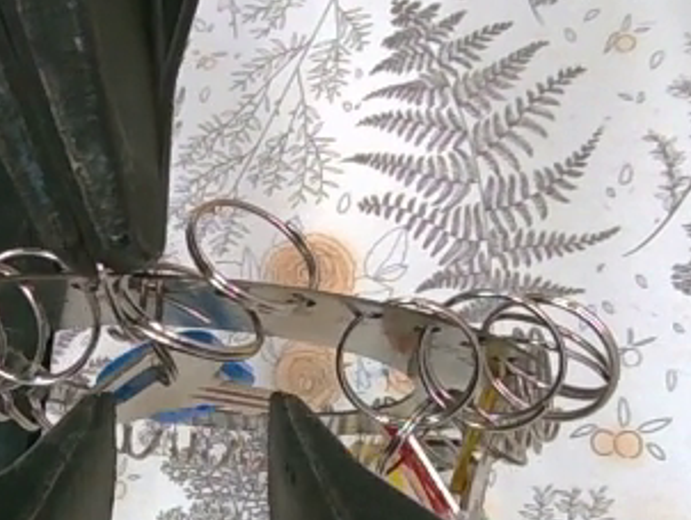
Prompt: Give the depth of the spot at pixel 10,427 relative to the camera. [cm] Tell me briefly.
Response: 37.5 cm.

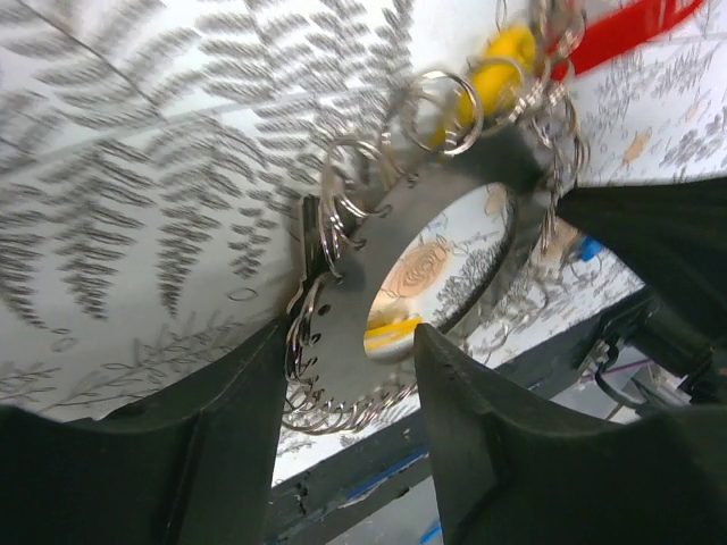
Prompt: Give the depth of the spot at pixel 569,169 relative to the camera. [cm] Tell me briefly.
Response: 19.3 cm.

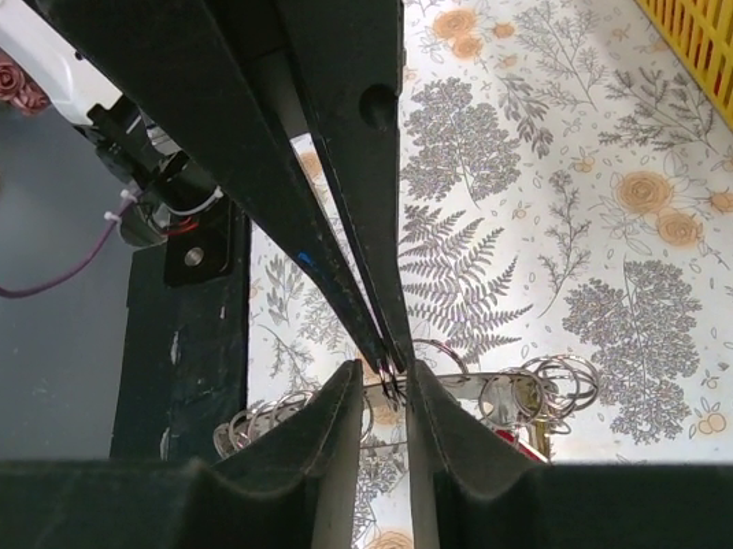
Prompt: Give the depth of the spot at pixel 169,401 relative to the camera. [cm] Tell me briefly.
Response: 45.4 cm.

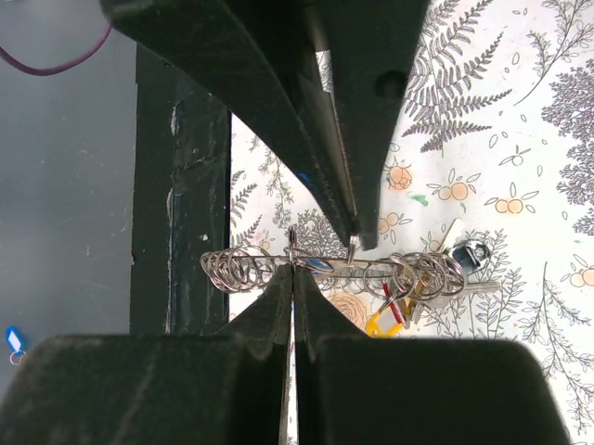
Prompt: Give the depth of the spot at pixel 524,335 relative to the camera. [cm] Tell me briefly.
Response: 23.6 cm.

